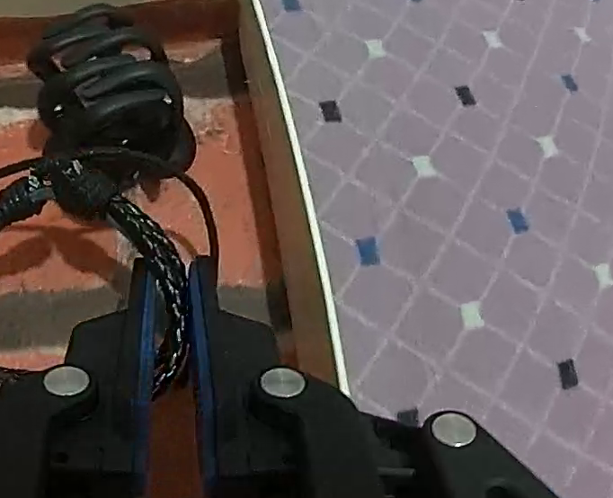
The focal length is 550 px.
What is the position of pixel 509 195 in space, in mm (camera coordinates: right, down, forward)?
(69, -15, 179)

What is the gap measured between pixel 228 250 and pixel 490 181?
0.09 meters

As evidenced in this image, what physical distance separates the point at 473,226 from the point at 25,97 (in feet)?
0.51

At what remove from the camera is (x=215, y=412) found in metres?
0.07

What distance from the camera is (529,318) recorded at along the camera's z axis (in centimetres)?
16.2

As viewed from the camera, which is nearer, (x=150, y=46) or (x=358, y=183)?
(x=150, y=46)

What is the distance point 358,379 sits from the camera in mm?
150

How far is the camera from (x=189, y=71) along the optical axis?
0.594ft

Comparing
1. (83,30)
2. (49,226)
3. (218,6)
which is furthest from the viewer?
(218,6)

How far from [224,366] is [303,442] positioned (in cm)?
2.0

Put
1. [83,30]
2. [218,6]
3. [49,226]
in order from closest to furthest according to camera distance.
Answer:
[83,30]
[49,226]
[218,6]

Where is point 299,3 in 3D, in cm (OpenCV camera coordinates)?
(0.0, -9.5, 20.4)

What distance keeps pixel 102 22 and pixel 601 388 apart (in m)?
0.18

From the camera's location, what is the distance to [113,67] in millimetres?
123

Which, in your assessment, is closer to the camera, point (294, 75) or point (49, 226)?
point (49, 226)

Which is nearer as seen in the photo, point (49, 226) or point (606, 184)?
point (49, 226)

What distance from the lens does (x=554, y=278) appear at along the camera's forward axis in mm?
169

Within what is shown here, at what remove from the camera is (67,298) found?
144mm

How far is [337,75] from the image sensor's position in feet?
0.63

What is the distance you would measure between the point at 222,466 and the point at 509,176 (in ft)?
0.49

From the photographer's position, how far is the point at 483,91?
7.73 inches

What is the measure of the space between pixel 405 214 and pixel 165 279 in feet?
0.27

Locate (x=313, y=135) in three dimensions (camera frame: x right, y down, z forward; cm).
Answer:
(0.3, -3.7, 18.0)
